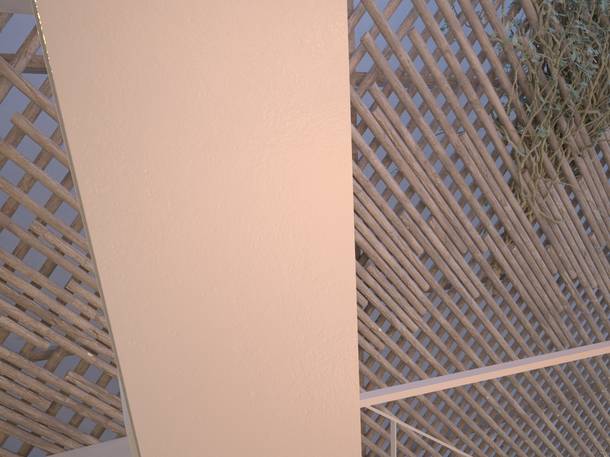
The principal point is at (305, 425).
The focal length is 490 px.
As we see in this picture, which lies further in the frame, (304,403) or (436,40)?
(436,40)

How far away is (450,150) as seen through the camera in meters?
3.45

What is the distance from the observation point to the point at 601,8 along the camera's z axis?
198cm

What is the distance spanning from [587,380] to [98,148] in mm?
3239

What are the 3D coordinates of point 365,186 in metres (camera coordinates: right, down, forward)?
(0.22, -0.87, 1.79)

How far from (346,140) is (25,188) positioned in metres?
1.45

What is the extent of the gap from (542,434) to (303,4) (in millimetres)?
2878

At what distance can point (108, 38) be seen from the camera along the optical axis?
223mm

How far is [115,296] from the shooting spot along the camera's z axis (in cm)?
26

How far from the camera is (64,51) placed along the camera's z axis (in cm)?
22

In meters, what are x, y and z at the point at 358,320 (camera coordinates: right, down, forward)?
(0.22, -0.42, 1.96)

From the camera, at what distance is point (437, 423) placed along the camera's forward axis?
243 cm

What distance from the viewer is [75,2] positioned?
215 mm

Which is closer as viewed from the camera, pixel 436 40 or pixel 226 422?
pixel 226 422

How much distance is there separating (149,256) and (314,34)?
142mm

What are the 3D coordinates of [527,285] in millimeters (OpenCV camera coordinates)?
(1061, -666, 2338)

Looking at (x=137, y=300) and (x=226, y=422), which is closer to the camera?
(x=137, y=300)

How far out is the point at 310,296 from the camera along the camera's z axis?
0.30 meters

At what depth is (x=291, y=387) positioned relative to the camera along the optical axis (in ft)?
1.04

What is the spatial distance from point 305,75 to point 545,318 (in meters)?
2.57

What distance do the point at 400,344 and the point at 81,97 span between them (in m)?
2.02

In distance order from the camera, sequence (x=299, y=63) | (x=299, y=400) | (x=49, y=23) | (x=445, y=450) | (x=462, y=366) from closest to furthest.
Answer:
(x=49, y=23) < (x=299, y=63) < (x=299, y=400) < (x=462, y=366) < (x=445, y=450)

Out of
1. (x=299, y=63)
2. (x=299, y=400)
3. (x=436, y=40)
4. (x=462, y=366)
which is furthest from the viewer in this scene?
(x=462, y=366)
